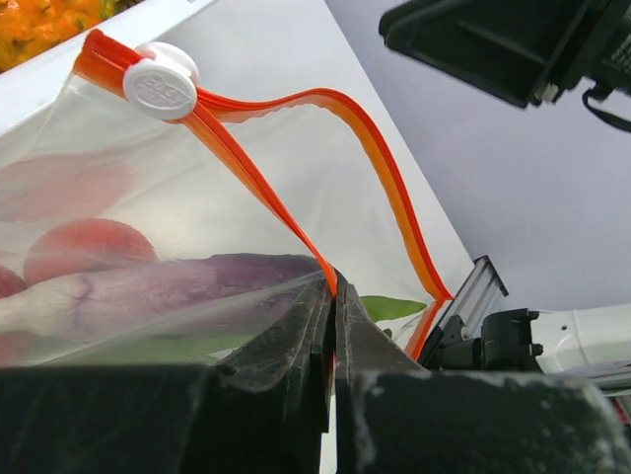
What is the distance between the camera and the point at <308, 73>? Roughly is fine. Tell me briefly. The range from the camera to the point at <308, 73> is 0.65 m.
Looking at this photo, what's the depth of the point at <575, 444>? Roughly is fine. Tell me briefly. The camera is separated from the point at <575, 444> by 0.03 m.
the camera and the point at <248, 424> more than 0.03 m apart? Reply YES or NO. YES
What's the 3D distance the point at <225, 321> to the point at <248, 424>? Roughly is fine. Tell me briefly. From the point at <225, 321> to the point at <248, 424> it is 0.08 m.
